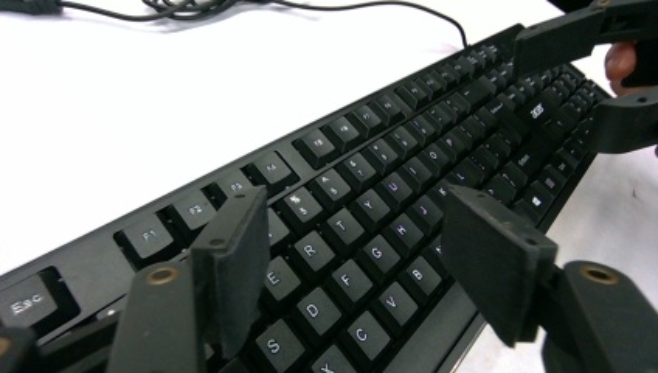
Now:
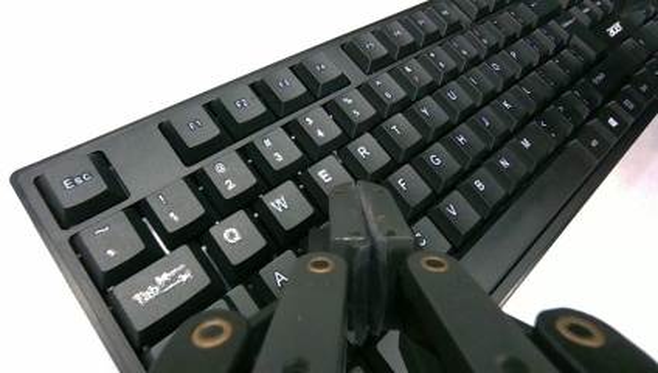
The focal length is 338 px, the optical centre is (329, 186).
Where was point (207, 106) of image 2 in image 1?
[161, 212]
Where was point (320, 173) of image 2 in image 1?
[268, 275]
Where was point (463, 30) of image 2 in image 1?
[404, 120]
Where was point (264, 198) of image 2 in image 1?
hidden
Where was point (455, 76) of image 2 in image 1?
[396, 167]
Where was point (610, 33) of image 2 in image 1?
[533, 115]
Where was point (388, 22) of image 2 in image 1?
[336, 117]
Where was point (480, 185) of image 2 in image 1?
[418, 274]
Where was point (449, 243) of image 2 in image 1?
[389, 334]
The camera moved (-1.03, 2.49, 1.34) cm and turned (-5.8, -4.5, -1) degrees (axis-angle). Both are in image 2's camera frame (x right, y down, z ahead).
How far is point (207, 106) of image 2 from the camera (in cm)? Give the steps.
Match in image 1: (161, 212)
Lens distortion: small
Corrected for the turn = (161, 212) rotated by (5.8, 4.5, 1) degrees = (193, 175)
Disparity in y = 175 - 106 = 69 px
Pixels from centre = 175 - 186 = -11 px
Depth = (focal length × move down - pixels from centre × move ahead) / disparity = (338 × 2.49 - (-11) × 1.34) / 69 = (841.62 - (-14.74)) / 69 = 856.36 / 69 = 12.4 cm
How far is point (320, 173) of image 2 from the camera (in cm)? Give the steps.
Match in image 1: (268, 275)
Lens distortion: small
Corrected for the turn = (268, 275) rotated by (5.8, 4.5, 1) degrees = (295, 238)
Disparity in y = 238 - 173 = 65 px
Pixels from centre = 238 - 186 = 52 px
Depth = (focal length × move down - pixels from centre × move ahead) / disparity = (338 × 2.49 - 52 × 1.34) / 65 = (841.62 - 69.68) / 65 = 771.94 / 65 = 11.9 cm
